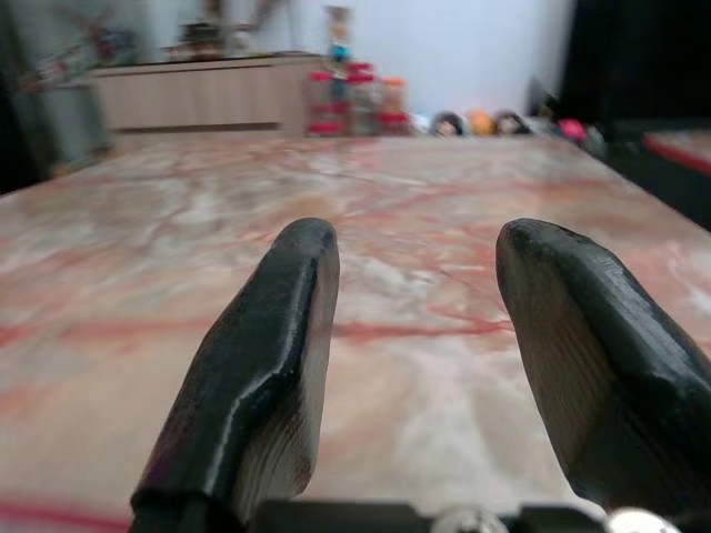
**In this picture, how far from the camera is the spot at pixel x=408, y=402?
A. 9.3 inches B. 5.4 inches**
A

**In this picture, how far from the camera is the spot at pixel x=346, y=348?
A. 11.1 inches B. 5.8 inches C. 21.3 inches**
A

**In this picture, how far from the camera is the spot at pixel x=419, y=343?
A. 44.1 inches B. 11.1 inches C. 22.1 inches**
B

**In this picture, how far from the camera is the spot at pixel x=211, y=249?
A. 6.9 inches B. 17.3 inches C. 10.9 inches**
B

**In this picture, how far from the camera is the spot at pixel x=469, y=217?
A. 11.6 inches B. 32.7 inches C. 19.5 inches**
C

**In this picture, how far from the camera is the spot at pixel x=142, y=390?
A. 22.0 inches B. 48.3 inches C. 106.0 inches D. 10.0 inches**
D

